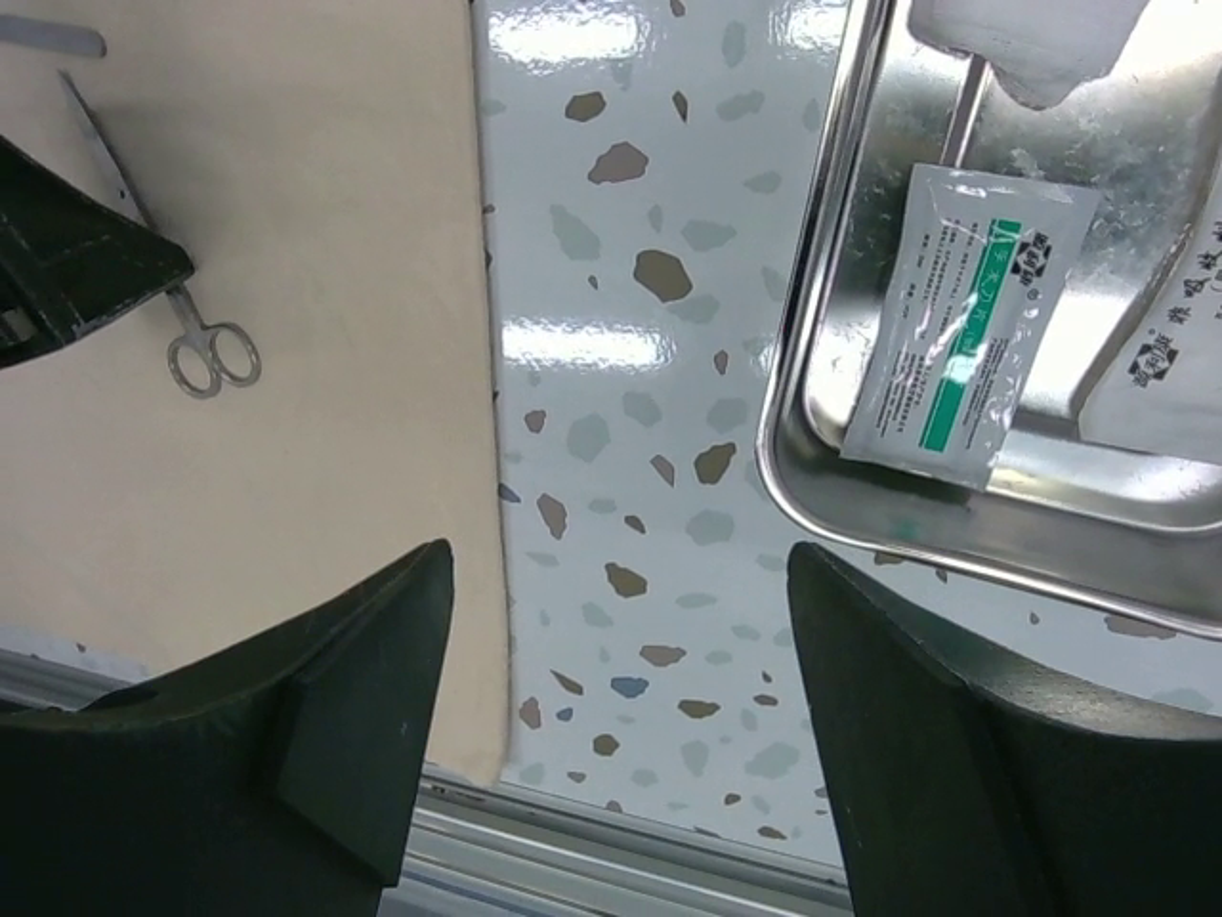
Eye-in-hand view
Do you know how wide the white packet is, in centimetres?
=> About 4.6 centimeters
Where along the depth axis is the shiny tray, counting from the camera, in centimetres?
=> About 25.7 centimeters
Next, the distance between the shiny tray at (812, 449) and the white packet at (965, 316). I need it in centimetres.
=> About 6.5 centimeters
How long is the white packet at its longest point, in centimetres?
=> About 9.2 centimeters
